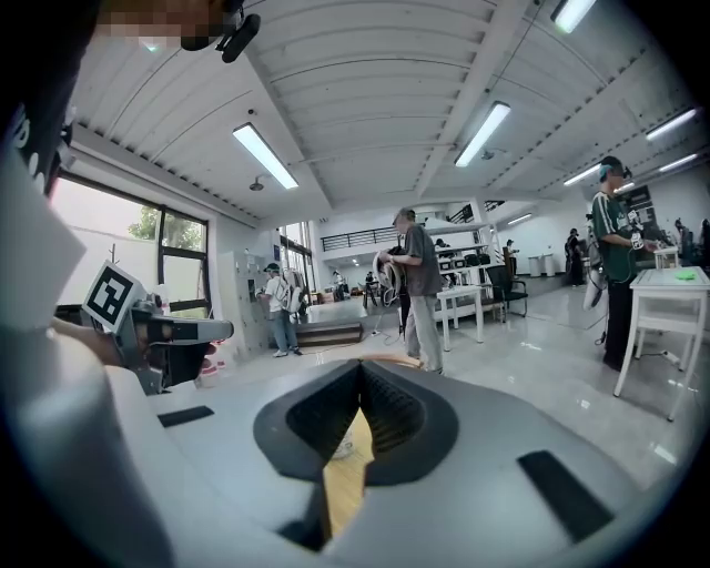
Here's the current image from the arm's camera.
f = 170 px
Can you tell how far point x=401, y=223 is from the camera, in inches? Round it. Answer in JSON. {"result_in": 62}
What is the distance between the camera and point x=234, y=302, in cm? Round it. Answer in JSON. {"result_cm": 239}
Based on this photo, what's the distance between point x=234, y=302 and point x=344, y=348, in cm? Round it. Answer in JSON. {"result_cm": 200}
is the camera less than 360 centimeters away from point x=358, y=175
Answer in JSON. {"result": true}
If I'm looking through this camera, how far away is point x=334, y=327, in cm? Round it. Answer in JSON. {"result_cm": 330}
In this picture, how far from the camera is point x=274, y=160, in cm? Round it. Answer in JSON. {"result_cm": 155}
